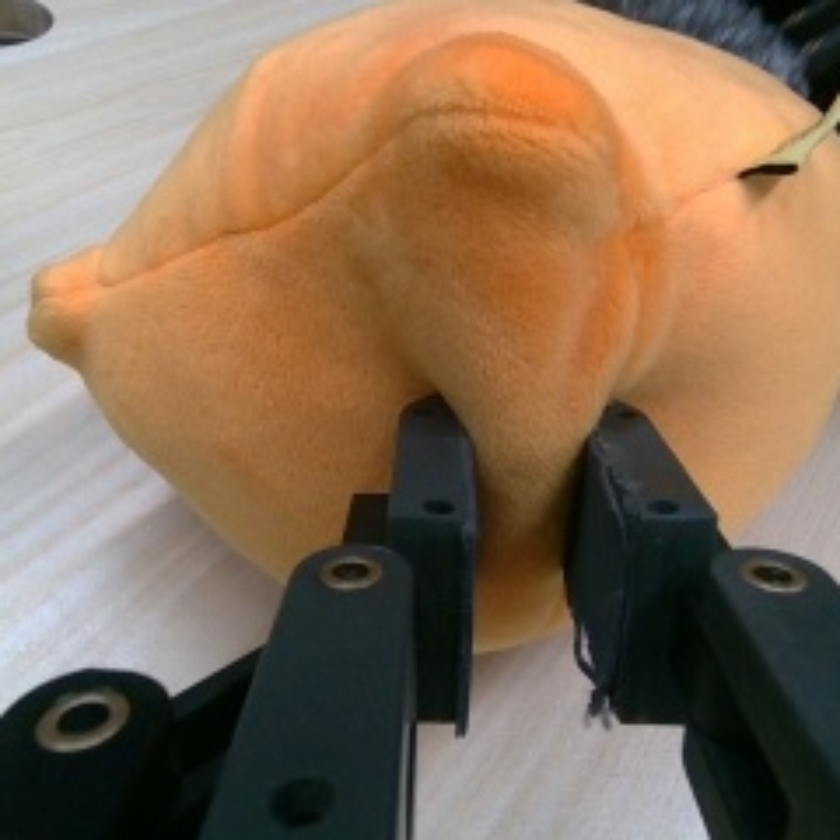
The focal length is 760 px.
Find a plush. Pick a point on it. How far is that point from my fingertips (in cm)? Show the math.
Where the fingertips would meet: pixel (516, 470), depth ≈ 11.4 cm
Plush: pixel (481, 215), depth ≈ 8.1 cm
Forward = object depth - fingertip depth = 8.1 - 11.4 = -3.3 cm
Right of the fingertips ≈ -0.6 cm
Down from the fingertips ≈ -2.9 cm
Total distance = √(forward² + right² + down²) = √((-3.3)² + (-0.6)² + (-2.9)²) = 4.4 cm
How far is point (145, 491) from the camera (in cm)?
16.8
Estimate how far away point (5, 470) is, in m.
0.166
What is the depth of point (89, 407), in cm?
18.0
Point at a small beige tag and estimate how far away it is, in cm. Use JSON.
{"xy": [782, 162], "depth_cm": 9.6}
